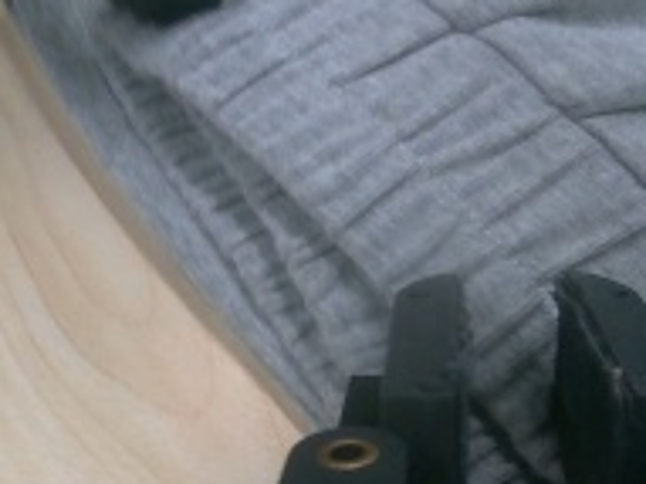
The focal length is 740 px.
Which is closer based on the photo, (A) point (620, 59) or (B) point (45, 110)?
(A) point (620, 59)

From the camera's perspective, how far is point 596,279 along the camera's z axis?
0.293ft

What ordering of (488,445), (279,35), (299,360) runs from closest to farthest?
(488,445)
(299,360)
(279,35)

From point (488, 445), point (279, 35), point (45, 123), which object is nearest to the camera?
point (488, 445)

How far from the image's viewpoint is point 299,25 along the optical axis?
140 millimetres

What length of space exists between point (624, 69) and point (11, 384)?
0.390ft

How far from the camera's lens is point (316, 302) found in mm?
111

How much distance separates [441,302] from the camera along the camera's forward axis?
89mm

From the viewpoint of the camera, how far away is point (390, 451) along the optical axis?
6.7 cm

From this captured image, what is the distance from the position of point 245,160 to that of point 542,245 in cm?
5.4

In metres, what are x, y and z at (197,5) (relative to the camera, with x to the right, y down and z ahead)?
(-0.022, -0.043, 0.142)

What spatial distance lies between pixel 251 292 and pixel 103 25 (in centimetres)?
7.2

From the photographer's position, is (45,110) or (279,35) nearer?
(279,35)

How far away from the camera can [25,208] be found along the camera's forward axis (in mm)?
163

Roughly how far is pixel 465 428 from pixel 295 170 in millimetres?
50

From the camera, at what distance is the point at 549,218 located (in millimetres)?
99

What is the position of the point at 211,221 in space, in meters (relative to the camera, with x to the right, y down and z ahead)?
(-0.019, -0.003, 0.134)

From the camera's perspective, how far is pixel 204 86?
0.440 feet

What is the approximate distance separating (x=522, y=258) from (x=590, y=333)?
20mm

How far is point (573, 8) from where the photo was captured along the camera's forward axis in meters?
0.126

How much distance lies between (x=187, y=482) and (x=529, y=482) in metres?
0.061

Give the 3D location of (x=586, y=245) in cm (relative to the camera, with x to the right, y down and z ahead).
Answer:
(3.6, 0.0, 9.6)
